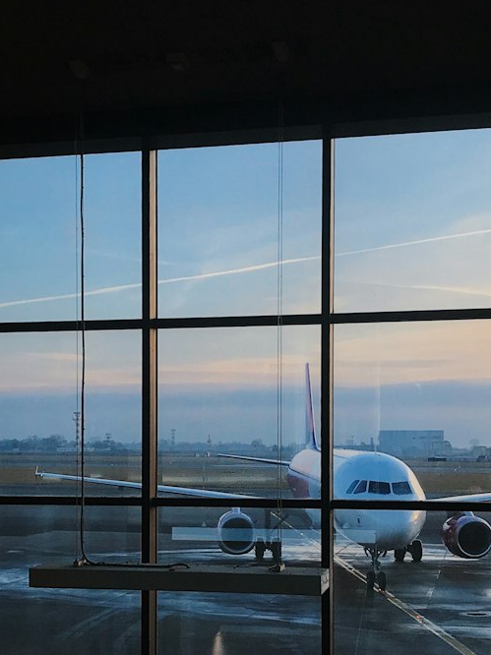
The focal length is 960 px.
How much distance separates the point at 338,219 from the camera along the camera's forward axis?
5284 mm

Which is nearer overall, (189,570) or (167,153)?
(189,570)

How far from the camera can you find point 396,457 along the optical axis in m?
5.14

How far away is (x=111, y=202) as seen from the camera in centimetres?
558

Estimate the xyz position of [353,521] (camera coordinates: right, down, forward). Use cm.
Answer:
(56, 100, 490)

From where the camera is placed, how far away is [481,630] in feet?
15.9

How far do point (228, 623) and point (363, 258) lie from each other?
212 cm

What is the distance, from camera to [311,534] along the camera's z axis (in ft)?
16.6

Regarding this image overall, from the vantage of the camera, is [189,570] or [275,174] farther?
[275,174]

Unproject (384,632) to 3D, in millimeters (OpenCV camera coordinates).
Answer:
(732, 1606, 4958)

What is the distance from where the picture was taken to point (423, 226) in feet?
17.0

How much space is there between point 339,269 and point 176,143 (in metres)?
1.16

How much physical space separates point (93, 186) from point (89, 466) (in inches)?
63.6

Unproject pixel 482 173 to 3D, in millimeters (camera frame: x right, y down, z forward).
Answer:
(1220, -785, 5139)

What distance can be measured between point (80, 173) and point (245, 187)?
0.96 m

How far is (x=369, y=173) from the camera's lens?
17.3 feet

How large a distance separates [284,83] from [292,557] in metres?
2.44

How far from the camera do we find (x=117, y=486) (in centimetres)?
537

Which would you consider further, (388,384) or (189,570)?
(388,384)

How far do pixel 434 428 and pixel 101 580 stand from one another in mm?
2014

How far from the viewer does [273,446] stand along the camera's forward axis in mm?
5249
